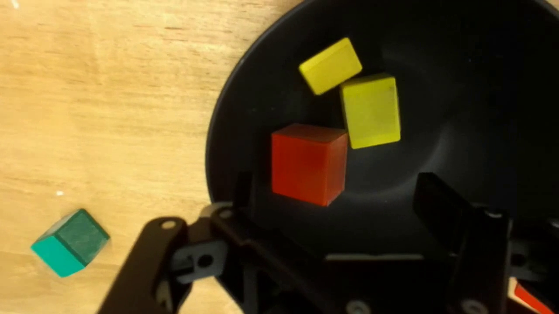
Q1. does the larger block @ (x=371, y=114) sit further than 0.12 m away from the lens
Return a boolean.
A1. true

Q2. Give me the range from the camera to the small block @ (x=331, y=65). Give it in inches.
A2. 6.3 in

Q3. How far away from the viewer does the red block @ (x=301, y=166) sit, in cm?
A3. 16.8 cm

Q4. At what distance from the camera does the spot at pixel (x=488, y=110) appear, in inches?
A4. 6.9 in

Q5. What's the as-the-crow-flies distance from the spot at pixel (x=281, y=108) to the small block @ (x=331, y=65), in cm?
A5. 3.8 cm

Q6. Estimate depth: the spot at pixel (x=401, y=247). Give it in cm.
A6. 19.9 cm

